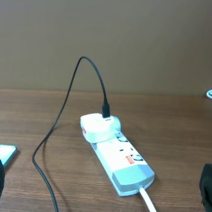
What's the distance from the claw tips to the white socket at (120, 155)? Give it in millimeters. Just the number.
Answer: 259
